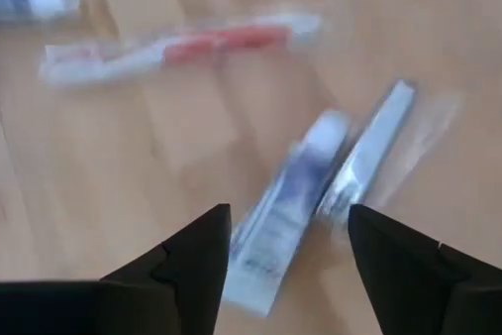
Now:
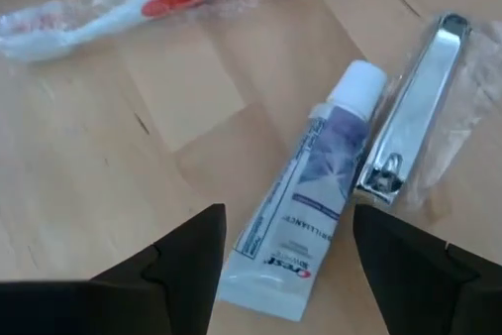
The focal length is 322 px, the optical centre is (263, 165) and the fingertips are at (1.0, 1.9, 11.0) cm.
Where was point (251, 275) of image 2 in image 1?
[233, 272]
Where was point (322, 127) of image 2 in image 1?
[296, 160]
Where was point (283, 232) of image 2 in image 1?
[260, 239]
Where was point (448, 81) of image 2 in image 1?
[397, 129]
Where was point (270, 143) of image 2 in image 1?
[255, 170]
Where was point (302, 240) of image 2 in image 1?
[274, 246]
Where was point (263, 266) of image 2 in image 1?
[243, 266]
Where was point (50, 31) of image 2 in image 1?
[86, 64]
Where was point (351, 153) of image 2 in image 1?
[316, 181]
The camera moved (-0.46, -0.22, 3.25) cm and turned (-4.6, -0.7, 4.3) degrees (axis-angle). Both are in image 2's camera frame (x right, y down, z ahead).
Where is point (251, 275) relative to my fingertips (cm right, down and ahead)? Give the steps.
Same point in image 1: (233, 272)
Lens distortion: small
With the camera's turn undone = (233, 272) rotated by (4.6, 0.7, -4.3) degrees = (245, 246)
Shift in y = 246 - 275 = -29 px
Pixels from centre = 246 - 165 = 81 px
Depth = (focal length * move down - pixels from centre * move ahead) / shift = (322 * (-0.22) - 81 * 3.25) / (-29) = (-70.84 - 263.25) / (-29) = -334.09 / (-29) = 11.5 cm
Right of the camera = (x - centre x) * depth / focal length = (251 - 263) * 11.5 / 322 = -0.4 cm
Down from the camera = (y - centre y) * depth / focal length = (275 - 165) * 11.5 / 322 = 3.9 cm
From the fingertips = (right, down, depth) - fingertips = (-0.4, 3.9, 11.5) - (1.0, 1.9, 11.0) = (-1.4, 2.0, 0.5) cm
If I closed now, would that point be between the fingertips? no
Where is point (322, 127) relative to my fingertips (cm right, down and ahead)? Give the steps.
Same point in image 1: (296, 160)
Lens distortion: small
With the camera's turn undone = (296, 160) rotated by (4.6, 0.7, -4.3) degrees = (299, 131)
Shift in x = 299 - 322 = -23 px
Pixels from centre = 299 - 263 = 36 px
Depth = (focal length * move right - pixels from centre * move ahead) / shift = (322 * (-0.46) - 36 * 3.25) / (-23) = (-148.12 - 117) / (-23) = -265.12 / (-23) = 11.5 cm
Right of the camera = (x - centre x) * depth / focal length = (322 - 263) * 11.5 / 322 = 2.1 cm
Down from the camera = (y - centre y) * depth / focal length = (127 - 165) * 11.5 / 322 = -1.4 cm
From the fingertips = (right, down, depth) - fingertips = (2.1, -1.4, 11.5) - (1.0, 1.9, 11.0) = (1.1, -3.3, 0.5) cm
If I closed now, would that point be between the fingertips? no
